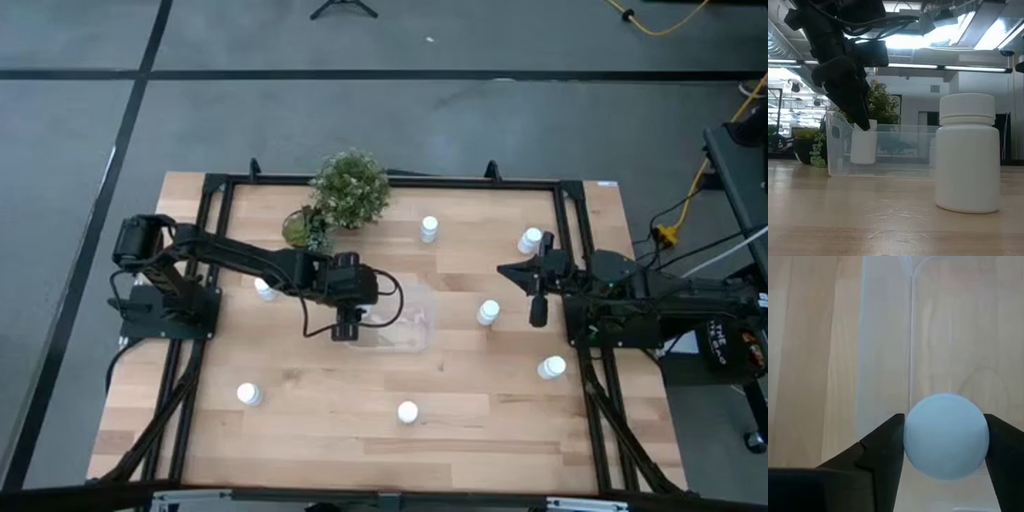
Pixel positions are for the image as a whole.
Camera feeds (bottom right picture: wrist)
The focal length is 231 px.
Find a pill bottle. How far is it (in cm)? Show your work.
Pixel: (946, 433)
Opposite edges: (946, 393), (946, 480)
Size in pixels = 480 - 393 = 87 px
True size ≈ 3.6 cm
Distance = focal length · true size / size in pixels = 231 · 3.6 / 87 = 9.6 cm
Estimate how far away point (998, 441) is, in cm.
8.5
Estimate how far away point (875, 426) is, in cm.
18.9
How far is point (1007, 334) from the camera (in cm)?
18.2
